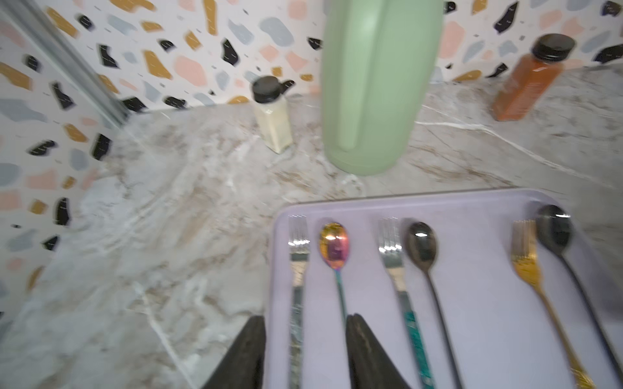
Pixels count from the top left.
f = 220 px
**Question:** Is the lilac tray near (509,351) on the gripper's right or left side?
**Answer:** right

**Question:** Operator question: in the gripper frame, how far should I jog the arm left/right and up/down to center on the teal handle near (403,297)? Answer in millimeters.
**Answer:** right 109, then down 119

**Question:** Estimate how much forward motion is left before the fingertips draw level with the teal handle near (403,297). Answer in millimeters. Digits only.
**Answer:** 113

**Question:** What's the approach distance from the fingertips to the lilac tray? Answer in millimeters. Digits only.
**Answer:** 69

